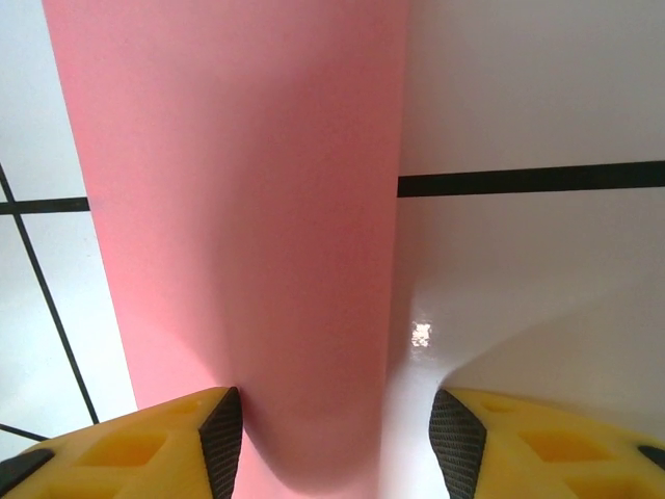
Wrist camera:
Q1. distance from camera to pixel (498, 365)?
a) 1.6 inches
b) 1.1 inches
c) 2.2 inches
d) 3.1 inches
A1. d

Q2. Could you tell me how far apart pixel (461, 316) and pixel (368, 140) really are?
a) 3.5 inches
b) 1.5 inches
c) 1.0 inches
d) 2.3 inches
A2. b

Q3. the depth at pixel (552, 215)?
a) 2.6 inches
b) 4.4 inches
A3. a

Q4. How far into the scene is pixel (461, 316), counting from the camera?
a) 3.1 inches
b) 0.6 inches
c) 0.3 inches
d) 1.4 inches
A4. a

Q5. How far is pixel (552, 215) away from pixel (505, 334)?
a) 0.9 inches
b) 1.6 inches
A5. a

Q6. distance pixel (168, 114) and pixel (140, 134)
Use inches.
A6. 0.4 inches

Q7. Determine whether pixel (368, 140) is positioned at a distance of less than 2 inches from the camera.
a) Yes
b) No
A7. b

